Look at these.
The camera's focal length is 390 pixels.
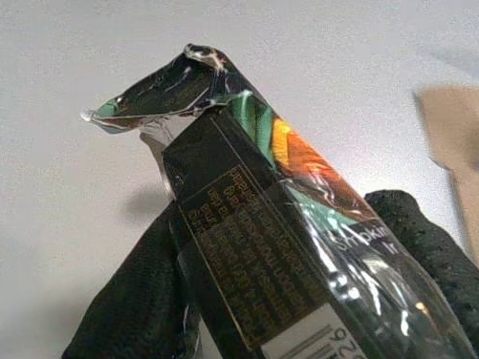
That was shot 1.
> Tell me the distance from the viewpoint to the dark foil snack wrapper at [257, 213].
6.4 centimeters.
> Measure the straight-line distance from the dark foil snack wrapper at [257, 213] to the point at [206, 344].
2.4 centimeters.
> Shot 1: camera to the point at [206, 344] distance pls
6.6 centimeters.
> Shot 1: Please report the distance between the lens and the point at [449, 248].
6.7 centimeters.
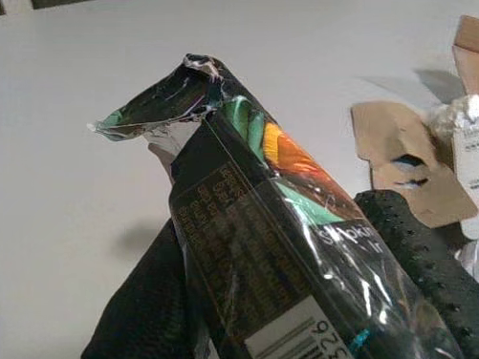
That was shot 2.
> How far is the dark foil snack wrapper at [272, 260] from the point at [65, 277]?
15.7 centimeters.
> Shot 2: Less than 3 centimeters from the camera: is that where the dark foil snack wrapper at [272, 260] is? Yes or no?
No.
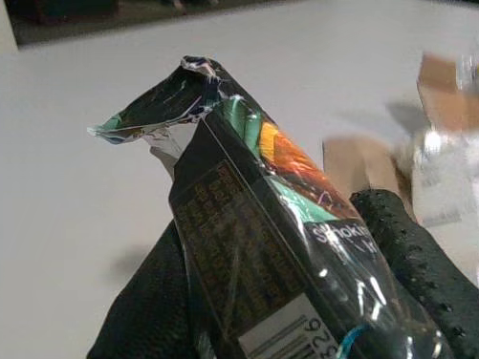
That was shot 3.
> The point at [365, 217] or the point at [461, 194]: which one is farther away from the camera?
The point at [461, 194].
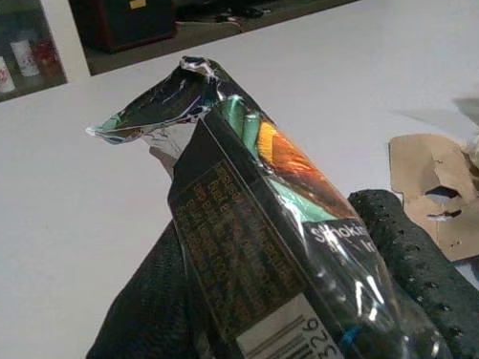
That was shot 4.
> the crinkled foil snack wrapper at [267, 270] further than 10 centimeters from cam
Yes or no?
No.
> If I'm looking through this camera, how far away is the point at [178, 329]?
6.3 centimeters.
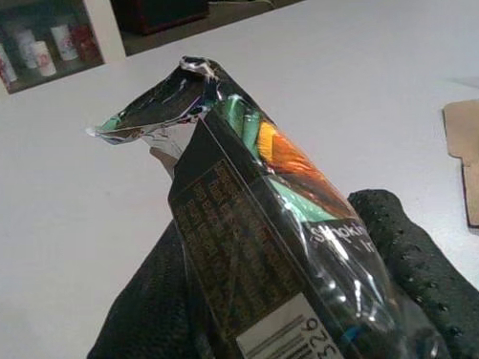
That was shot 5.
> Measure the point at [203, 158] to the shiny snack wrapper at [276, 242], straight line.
2.3 centimeters.
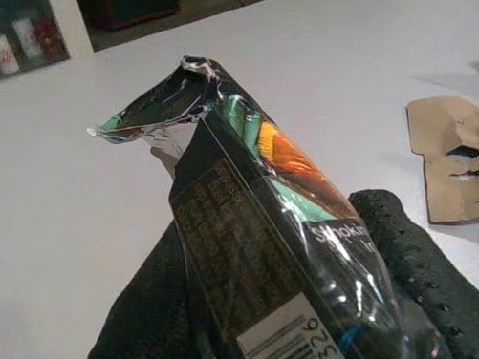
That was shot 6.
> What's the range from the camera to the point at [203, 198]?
6.8 centimeters.
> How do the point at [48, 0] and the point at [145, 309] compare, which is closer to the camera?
The point at [145, 309].
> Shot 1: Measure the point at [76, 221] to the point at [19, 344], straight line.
5.9 centimeters.
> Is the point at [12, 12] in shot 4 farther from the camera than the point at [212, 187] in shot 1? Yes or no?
Yes.
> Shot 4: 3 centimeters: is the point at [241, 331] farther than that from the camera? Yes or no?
Yes.
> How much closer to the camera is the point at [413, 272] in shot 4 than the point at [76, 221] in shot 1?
12.6 centimeters.
